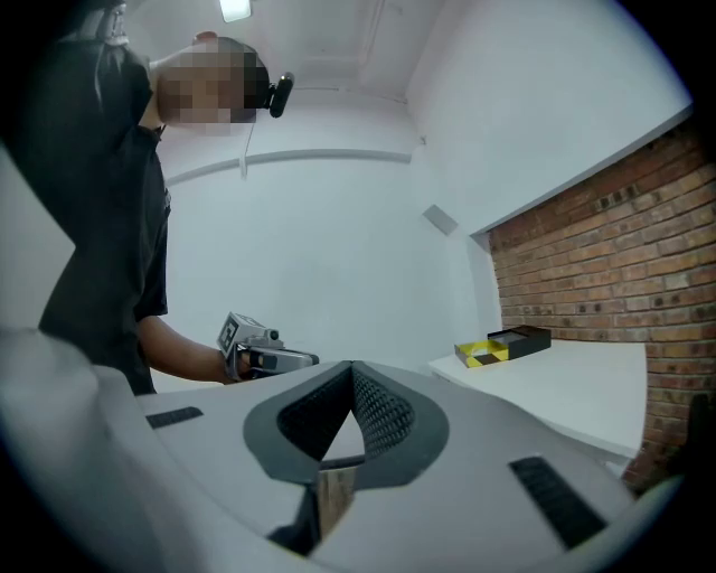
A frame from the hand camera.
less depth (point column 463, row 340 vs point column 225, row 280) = Point column 225, row 280
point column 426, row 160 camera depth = 1.06 meters
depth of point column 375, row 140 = 1.10 meters
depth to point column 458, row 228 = 1.00 meters
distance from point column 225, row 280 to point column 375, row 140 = 1.45 meters
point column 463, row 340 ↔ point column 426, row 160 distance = 1.33 meters
